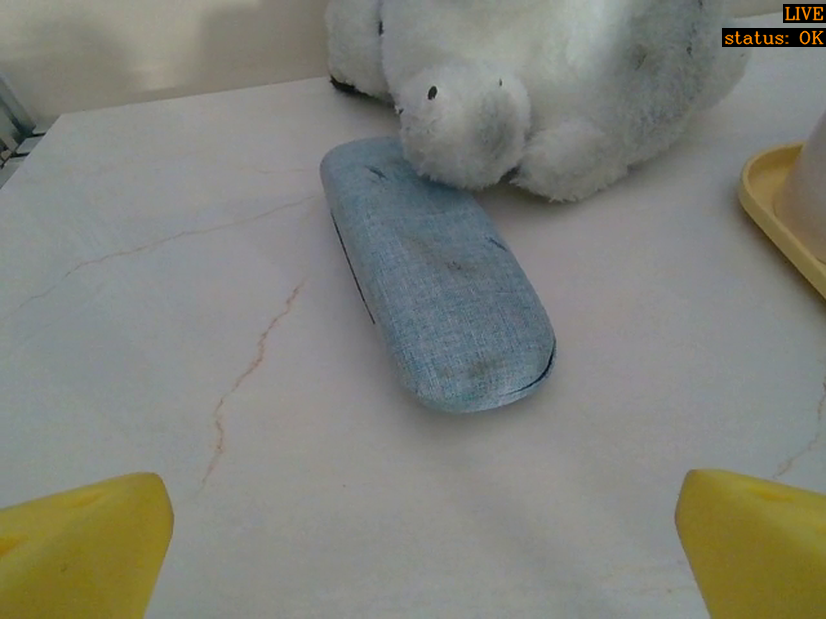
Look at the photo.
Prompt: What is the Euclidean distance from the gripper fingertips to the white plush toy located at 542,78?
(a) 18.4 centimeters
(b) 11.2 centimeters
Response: (a)

